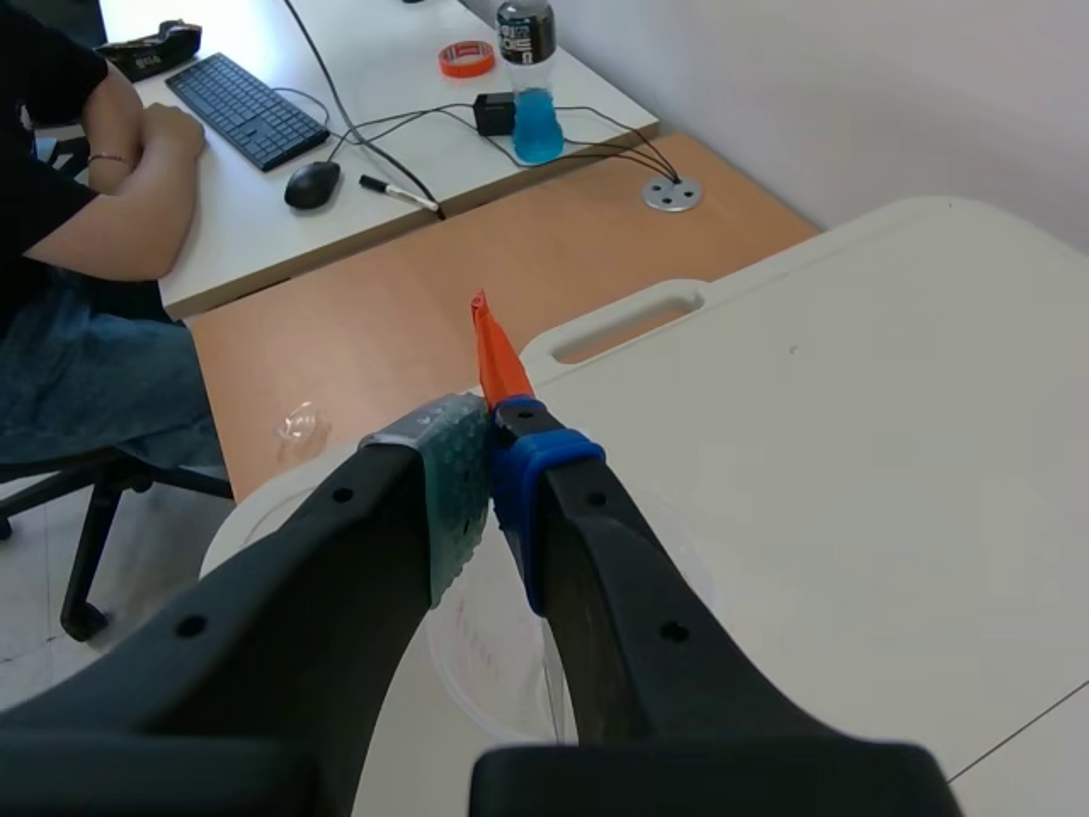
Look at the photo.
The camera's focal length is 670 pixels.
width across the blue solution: 0.057 m
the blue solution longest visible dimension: 0.091 m
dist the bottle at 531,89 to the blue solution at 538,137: 0.060 m
